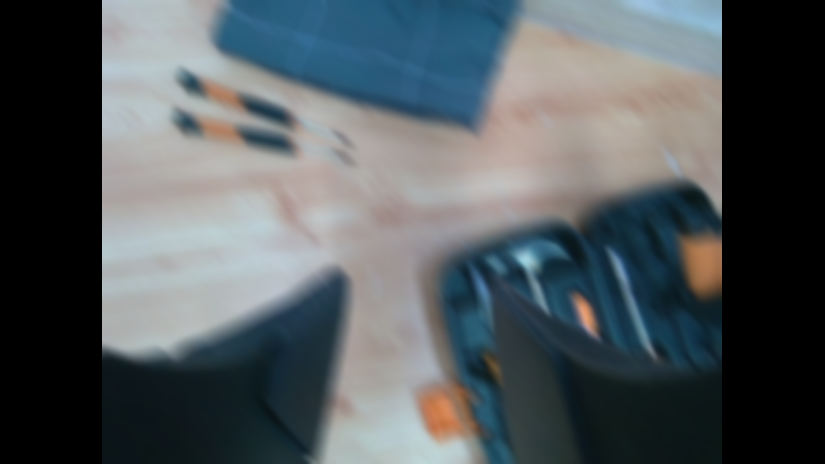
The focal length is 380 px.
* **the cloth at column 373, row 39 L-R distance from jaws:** 4 centimetres to the left
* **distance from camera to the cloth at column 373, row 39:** 33 centimetres
